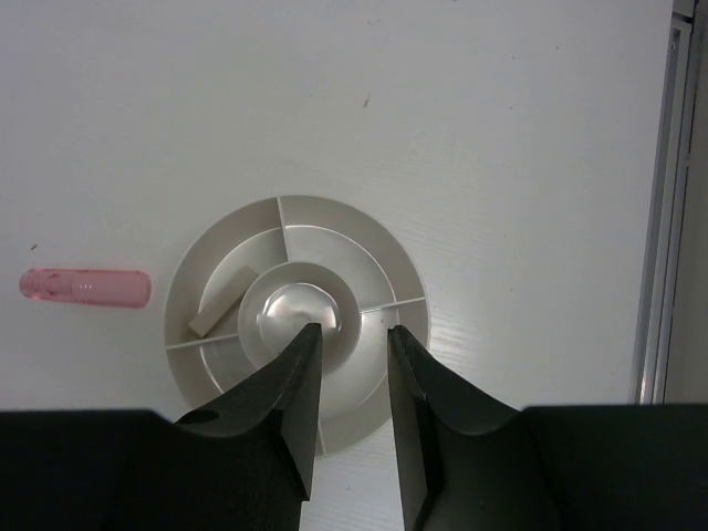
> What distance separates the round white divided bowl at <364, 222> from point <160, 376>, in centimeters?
It's about 19 centimeters.
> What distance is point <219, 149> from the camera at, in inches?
Approximately 13 inches.
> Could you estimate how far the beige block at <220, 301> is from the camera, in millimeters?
255 millimeters.
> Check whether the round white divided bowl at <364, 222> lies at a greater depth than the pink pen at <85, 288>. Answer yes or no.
No
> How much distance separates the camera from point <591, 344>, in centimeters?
Around 36 centimeters.
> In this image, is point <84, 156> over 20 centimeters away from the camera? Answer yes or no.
Yes
